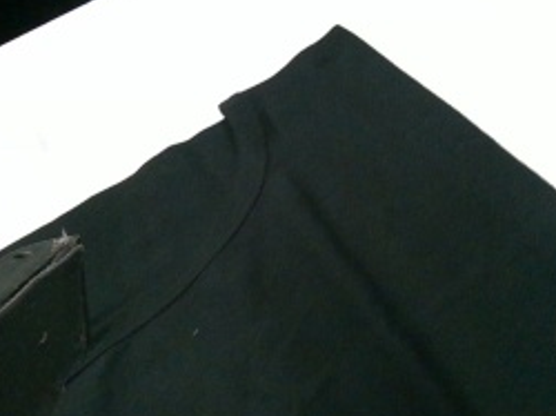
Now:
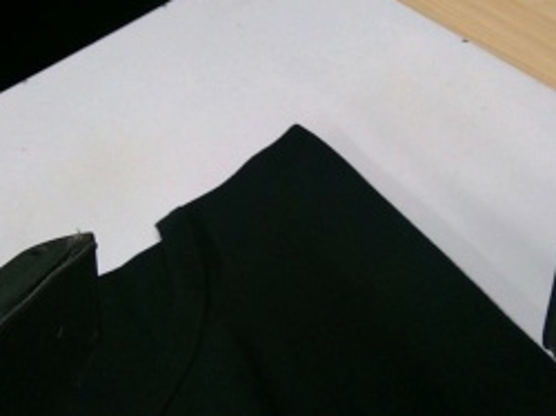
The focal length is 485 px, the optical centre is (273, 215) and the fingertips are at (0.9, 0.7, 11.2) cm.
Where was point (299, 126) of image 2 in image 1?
[339, 26]
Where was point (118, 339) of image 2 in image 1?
[192, 189]
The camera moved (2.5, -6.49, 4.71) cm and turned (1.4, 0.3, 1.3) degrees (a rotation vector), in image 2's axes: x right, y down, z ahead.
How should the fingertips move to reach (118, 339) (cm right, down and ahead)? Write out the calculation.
Same point in image 1: (192, 189)
Lens distortion: small
Without the rotation = (192, 189) rotated by (-1.4, -0.3, -1.3) degrees = (189, 203)
Disparity in y = 203 − 339 = -136 px
Pixels from centre = 203 − 215 = -12 px
Depth = (focal length × move down − pixels from centre × move ahead) ÷ disparity = (485 × (-6.49) − (-12) × 4.71) ÷ (-136) = (-3147.65 − (-56.52)) ÷ (-136) = -3091.13 ÷ (-136) = 22.7 cm
Right of the camera = (x − centre x) × depth ÷ focal length = (118 − 273) × 22.7 ÷ 485 = -7.3 cm
Down from the camera = (y − centre y) × depth ÷ focal length = (339 − 215) × 22.7 ÷ 485 = 5.8 cm
Offset = (right, down, depth) − fingertips = (-7.3, 5.8, 22.7) − (0.9, 0.7, 11.2) = (-8.2, 5.1, 11.5) cm
If I closed now, would that point be between the fingertips? no
